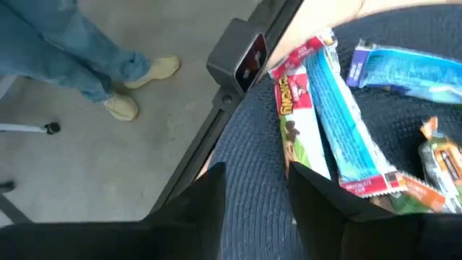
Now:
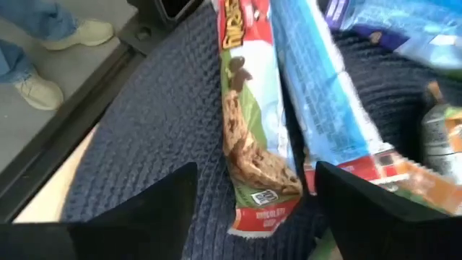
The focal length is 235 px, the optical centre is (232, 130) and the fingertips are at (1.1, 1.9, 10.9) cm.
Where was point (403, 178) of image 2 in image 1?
[403, 189]
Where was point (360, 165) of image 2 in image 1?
[374, 181]
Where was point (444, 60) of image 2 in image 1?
[444, 99]
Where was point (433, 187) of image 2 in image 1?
[425, 194]
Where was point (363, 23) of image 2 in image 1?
[374, 83]
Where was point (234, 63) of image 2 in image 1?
[289, 125]
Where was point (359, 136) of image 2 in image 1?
[371, 163]
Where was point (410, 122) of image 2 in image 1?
[415, 147]
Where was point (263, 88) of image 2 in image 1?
[307, 138]
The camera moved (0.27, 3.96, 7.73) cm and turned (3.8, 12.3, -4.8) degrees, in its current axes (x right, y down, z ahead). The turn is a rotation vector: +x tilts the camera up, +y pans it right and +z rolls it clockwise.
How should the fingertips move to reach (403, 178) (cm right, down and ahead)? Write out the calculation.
In image 1: (403, 189)
Lens distortion: small
Corrected for the turn = (403, 189) rotated by (-3.8, -12.3, 4.8) degrees = (332, 209)
Shift in x = 332 - 403 = -71 px
Pixels from centre = 332 - 232 = 100 px
Depth = (focal length · move right - pixels from centre · move ahead) / shift = (235 · 0.27 - 100 · 7.73) / (-71) = (63.45 - 773) / (-71) = -709.55 / (-71) = 10.0 cm
Right of the camera = (x - centre x) · depth / focal length = (403 - 232) · 10.0 / 235 = 7.3 cm
Down from the camera = (y - centre y) · depth / focal length = (178 - 130) · 10.0 / 235 = 2.0 cm
Offset = (right, down, depth) - fingertips = (7.3, 2.0, 10.0) - (1.1, 1.9, 10.9) = (6.2, 0.1, -0.9) cm
Between the fingers? no
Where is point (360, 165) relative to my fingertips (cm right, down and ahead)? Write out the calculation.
In image 1: (374, 181)
Lens distortion: small
Corrected for the turn = (374, 181) rotated by (-3.8, -12.3, 4.8) degrees = (309, 201)
Shift in x = 309 - 360 = -51 px
Pixels from centre = 309 - 232 = 77 px
Depth = (focal length · move right - pixels from centre · move ahead) / shift = (235 · 0.27 - 77 · 7.73) / (-51) = (63.45 - 595.21) / (-51) = -531.76 / (-51) = 10.4 cm
Right of the camera = (x - centre x) · depth / focal length = (360 - 232) · 10.4 / 235 = 5.7 cm
Down from the camera = (y - centre y) · depth / focal length = (165 - 130) · 10.4 / 235 = 1.5 cm
Offset = (right, down, depth) - fingertips = (5.7, 1.5, 10.4) - (1.1, 1.9, 10.9) = (4.6, -0.4, -0.5) cm
Between the fingers? maybe
